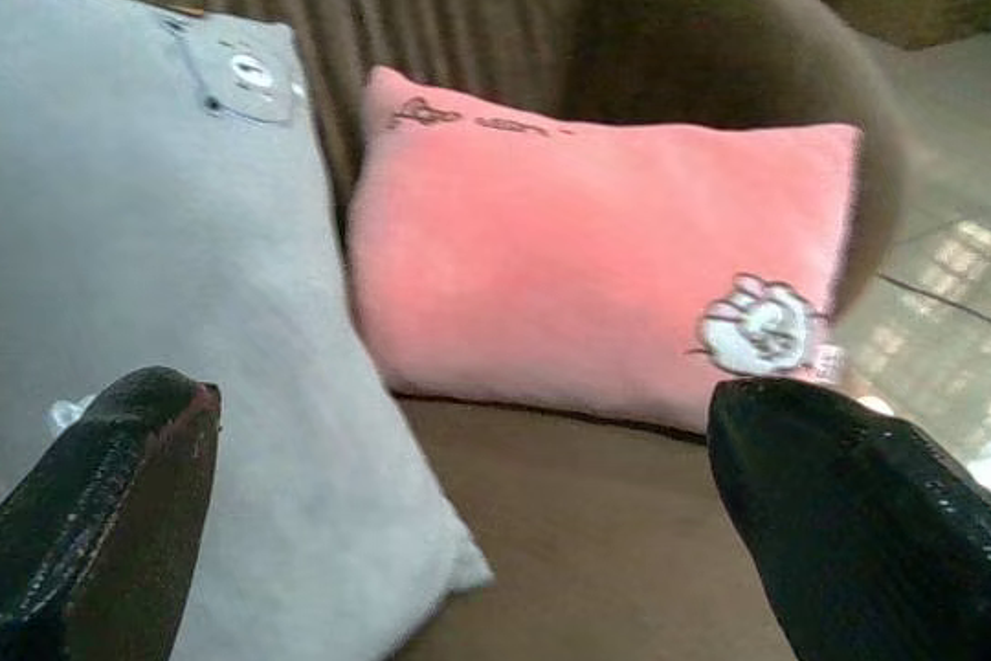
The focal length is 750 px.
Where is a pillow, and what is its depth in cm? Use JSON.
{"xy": [590, 268], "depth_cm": 51.2}
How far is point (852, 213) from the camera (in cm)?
56.4
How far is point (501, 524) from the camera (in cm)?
47.7
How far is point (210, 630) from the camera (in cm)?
33.2
